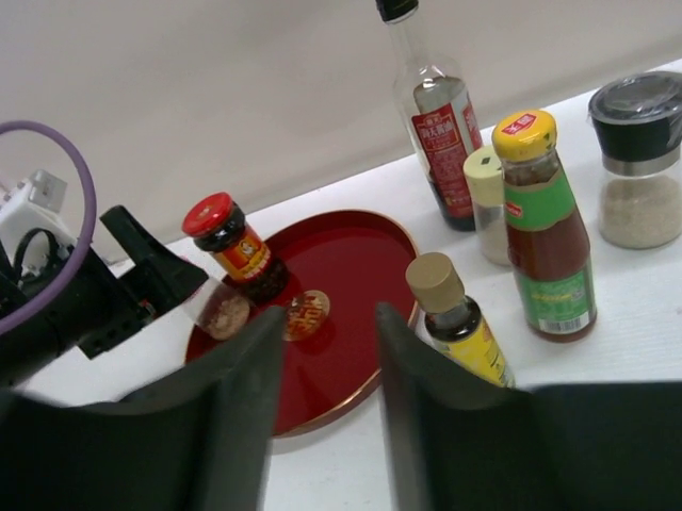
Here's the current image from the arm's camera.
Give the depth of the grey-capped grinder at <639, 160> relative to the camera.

300 millimeters.

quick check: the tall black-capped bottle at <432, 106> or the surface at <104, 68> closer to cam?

The tall black-capped bottle at <432, 106>.

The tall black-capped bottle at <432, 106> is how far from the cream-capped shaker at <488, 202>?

96 millimeters.

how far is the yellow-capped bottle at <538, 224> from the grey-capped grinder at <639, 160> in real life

118 millimeters.

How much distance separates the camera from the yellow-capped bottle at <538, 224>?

254 millimeters.

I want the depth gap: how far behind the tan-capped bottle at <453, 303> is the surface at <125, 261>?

611 millimeters.

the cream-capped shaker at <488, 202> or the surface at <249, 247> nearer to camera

The cream-capped shaker at <488, 202>.

